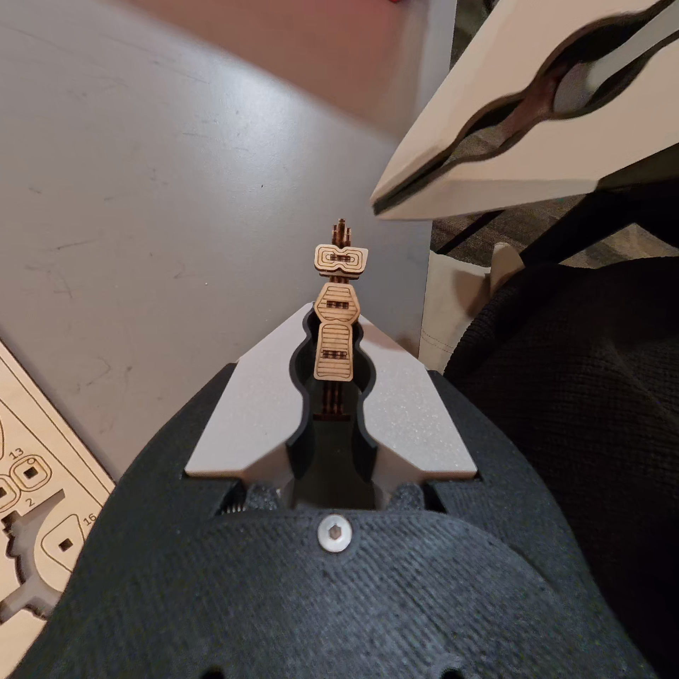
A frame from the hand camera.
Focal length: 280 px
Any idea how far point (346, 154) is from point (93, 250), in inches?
6.0in.
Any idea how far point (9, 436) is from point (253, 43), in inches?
9.7in.
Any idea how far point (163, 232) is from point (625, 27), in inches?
7.0in.
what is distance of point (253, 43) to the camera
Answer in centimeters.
18.1cm.
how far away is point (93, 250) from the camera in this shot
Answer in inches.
5.0in.
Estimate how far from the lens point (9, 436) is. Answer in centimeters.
10.4cm.
